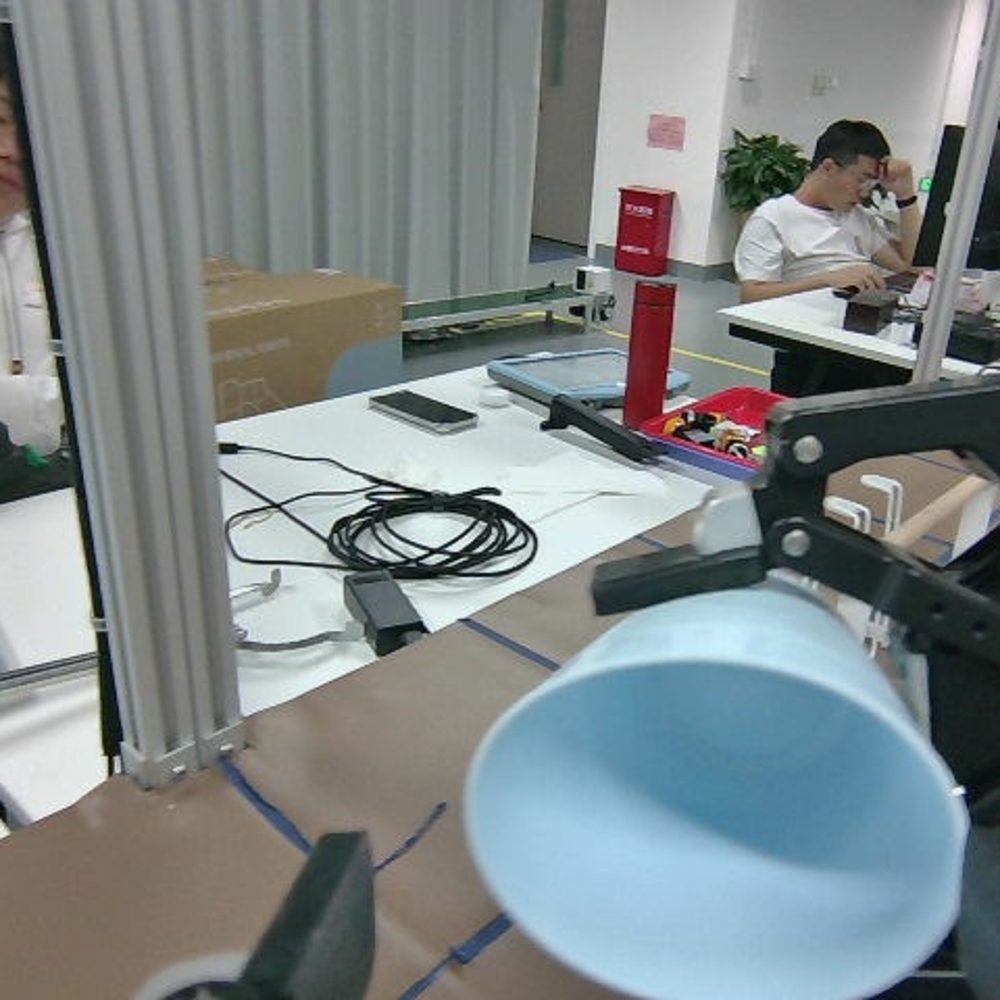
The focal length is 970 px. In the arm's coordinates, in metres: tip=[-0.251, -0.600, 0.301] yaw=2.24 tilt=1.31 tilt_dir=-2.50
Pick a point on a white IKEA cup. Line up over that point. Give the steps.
White IKEA cup: pixel (713, 813)
Where the gripper would land: (656, 983)
Gap right in the picture: about 0.013 m
Gap up in the picture: about 0.041 m
Picture right, in the arm's axes = (cos(yaw), sin(yaw)) = (cos(2.24), sin(2.24)) = (-0.620, 0.784)
Picture up, in the arm's axes = (-sin(yaw), cos(yaw)) = (-0.784, -0.620)
Move = gap right * picture right + gap up * picture up = 0.013 * (-0.620, 0.784) + 0.041 * (-0.784, -0.620) = (-0.040, -0.015) m
New position = tip + move = (-0.251, -0.600) + (-0.040, -0.015) = (-0.291, -0.615) m
Length of the move = sqrt((-0.040)^2 + (-0.015)^2) = 0.043 m
Lined up before the move (within 0.02 m)? 0.043 >= 0.02, so no
